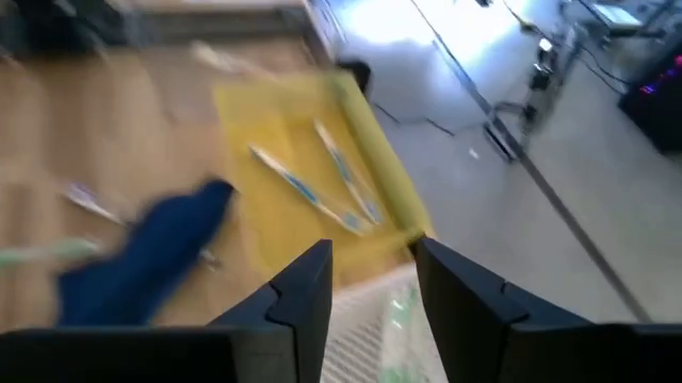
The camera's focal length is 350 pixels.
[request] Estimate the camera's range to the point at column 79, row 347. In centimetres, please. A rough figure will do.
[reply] The point at column 79, row 347 sits about 3 centimetres away.
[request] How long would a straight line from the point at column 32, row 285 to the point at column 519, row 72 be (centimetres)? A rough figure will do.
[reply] Straight line: 256 centimetres.
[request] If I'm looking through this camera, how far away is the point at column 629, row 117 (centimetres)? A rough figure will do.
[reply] Depth: 219 centimetres.
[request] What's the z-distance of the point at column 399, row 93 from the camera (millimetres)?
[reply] Roughly 1900 millimetres from the viewpoint.
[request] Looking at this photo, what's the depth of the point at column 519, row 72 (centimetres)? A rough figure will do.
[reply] About 227 centimetres from the camera.
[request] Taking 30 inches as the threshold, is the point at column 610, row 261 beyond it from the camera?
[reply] Yes
